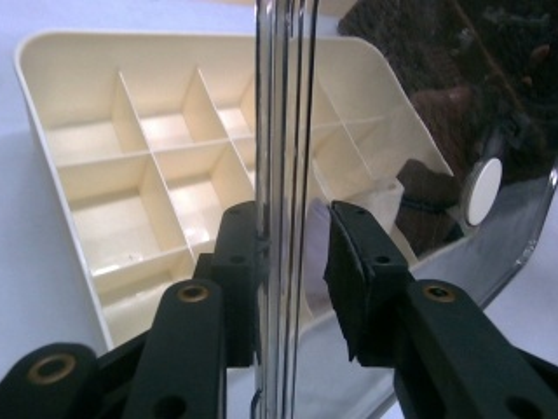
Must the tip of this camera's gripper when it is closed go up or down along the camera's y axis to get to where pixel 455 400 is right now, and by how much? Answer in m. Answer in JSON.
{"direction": "down", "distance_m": 0.019}

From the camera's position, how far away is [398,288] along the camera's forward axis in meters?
0.076

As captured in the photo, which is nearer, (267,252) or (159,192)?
(267,252)

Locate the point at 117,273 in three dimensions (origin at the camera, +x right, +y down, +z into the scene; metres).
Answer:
(-0.087, 0.034, 0.199)

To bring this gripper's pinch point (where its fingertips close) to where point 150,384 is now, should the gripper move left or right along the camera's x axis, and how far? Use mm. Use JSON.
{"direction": "left", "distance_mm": 21}

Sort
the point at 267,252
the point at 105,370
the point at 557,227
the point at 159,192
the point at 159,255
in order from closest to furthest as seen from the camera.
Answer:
the point at 105,370 < the point at 267,252 < the point at 159,255 < the point at 159,192 < the point at 557,227

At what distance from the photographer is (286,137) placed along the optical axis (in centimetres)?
7.4

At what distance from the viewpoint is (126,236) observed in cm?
24.6

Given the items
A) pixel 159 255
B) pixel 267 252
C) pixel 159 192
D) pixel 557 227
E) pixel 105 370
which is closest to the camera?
pixel 105 370

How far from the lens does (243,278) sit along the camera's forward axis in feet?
0.254

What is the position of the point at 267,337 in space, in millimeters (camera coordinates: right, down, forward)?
(-3, 29, 87)

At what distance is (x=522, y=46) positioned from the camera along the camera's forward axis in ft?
0.693

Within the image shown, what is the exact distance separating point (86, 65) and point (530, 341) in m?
0.487

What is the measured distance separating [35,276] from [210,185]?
0.133 meters

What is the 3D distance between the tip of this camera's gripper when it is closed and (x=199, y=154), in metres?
0.163

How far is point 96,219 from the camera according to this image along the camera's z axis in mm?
241

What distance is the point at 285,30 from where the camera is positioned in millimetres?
68

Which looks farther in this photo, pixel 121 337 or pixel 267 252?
pixel 121 337

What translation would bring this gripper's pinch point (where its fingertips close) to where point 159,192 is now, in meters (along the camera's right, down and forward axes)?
(-0.077, -0.018, 0.116)

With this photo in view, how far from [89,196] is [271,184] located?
0.205m

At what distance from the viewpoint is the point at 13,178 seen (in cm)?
22.8

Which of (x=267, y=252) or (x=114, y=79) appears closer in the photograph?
(x=267, y=252)

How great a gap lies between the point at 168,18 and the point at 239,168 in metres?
0.189

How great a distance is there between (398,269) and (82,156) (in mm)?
243

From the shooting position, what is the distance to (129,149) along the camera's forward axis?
0.254m

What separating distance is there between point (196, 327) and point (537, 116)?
26.1cm

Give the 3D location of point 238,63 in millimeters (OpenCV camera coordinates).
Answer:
(-32, -113, 291)
